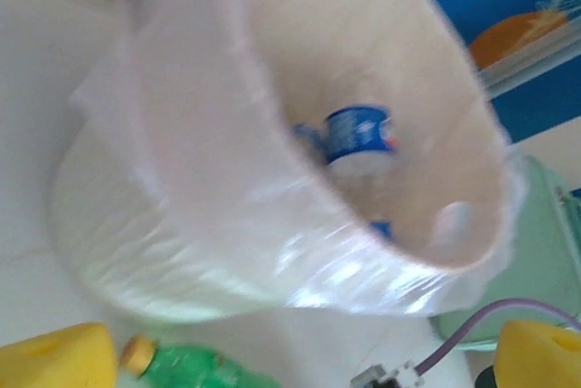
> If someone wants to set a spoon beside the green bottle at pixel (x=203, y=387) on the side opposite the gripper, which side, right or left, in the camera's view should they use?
left
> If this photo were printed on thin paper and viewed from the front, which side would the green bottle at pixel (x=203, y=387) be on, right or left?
left
